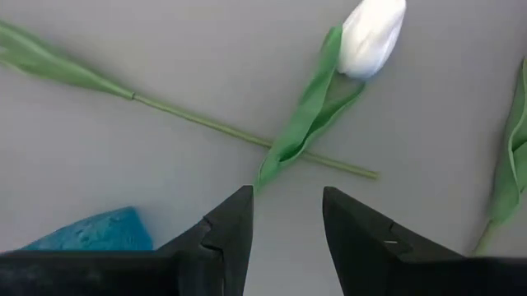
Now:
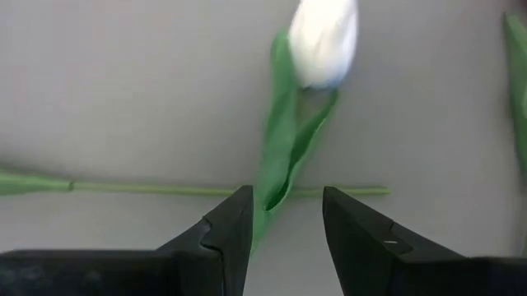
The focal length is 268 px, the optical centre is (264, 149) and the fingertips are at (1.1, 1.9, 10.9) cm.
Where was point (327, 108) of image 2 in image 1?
[353, 94]
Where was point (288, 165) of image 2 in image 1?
[307, 131]
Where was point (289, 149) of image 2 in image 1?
[312, 118]
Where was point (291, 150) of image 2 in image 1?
[313, 120]
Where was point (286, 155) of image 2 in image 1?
[309, 123]
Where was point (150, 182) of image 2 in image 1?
[195, 112]
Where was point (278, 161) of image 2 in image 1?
[301, 125]
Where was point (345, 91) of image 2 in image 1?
[371, 86]
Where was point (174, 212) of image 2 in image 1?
[207, 143]
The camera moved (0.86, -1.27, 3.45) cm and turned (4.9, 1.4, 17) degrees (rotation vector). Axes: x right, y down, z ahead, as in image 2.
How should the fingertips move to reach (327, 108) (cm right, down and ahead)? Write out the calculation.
Match in image 1: (353, 94)
Lens distortion: small
With the camera's turn undone = (353, 94) rotated by (-4.9, -1.4, -17) degrees = (328, 96)
Parallax in y = 96 − 108 = -12 px
Pixels from centre = 96 − 149 = -53 px
Depth = (focal length × move down − pixels from centre × move ahead) ÷ parallax = (268 × (-1.27) − (-53) × 3.45) ÷ (-12) = (-340.36 − (-182.85)) ÷ (-12) = -157.51 ÷ (-12) = 13.1 cm
Right of the camera = (x − centre x) × depth ÷ focal length = (327 − 264) × 13.1 ÷ 268 = 3.1 cm
Down from the camera = (y − centre y) × depth ÷ focal length = (108 − 149) × 13.1 ÷ 268 = -2.0 cm
From the fingertips = (right, down, depth) − fingertips = (3.1, -2.0, 13.1) − (1.1, 1.9, 10.9) = (2.0, -3.9, 2.2) cm
Is that point where the fingertips would close? no
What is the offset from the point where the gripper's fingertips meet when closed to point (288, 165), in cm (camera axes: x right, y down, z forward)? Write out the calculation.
Match in image 1: (307, 131)
Lens distortion: small
With the camera's turn undone = (307, 131) rotated by (-4.9, -1.4, -17) degrees = (297, 143)
Parallax in y = 143 − 165 = -22 px
Pixels from centre = 143 − 149 = -6 px
Depth = (focal length × move down − pixels from centre × move ahead) ÷ parallax = (268 × (-1.27) − (-6) × 3.45) ÷ (-22) = (-340.36 − (-20.7)) ÷ (-22) = -319.66 ÷ (-22) = 14.5 cm
Right of the camera = (x − centre x) × depth ÷ focal length = (288 − 264) × 14.5 ÷ 268 = 1.3 cm
Down from the camera = (y − centre y) × depth ÷ focal length = (165 − 149) × 14.5 ÷ 268 = 0.9 cm
From the fingertips = (right, down, depth) − fingertips = (1.3, 0.9, 14.5) − (1.1, 1.9, 10.9) = (0.2, -1.0, 3.6) cm
Is that point where the fingertips would close? no
